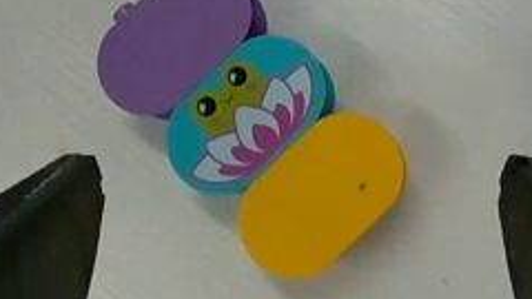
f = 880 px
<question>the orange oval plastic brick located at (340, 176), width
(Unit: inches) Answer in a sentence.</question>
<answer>Measured across, the orange oval plastic brick located at (340, 176) comes to 1.5 inches.</answer>
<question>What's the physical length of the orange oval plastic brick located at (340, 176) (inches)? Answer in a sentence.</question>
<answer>Tip to tip, the orange oval plastic brick located at (340, 176) measures about 2.4 inches.</answer>
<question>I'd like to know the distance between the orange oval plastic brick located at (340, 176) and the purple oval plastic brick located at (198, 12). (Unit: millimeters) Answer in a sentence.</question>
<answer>Between the orange oval plastic brick located at (340, 176) and the purple oval plastic brick located at (198, 12), the distance is 76 millimeters.</answer>
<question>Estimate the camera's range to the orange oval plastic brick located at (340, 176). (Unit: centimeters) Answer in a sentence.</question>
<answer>The distance between the lens and the orange oval plastic brick located at (340, 176) is 29.3 centimeters.</answer>
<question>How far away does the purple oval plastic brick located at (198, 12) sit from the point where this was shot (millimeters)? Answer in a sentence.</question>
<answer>The purple oval plastic brick located at (198, 12) lies at roughly 309 millimeters from the camera.</answer>
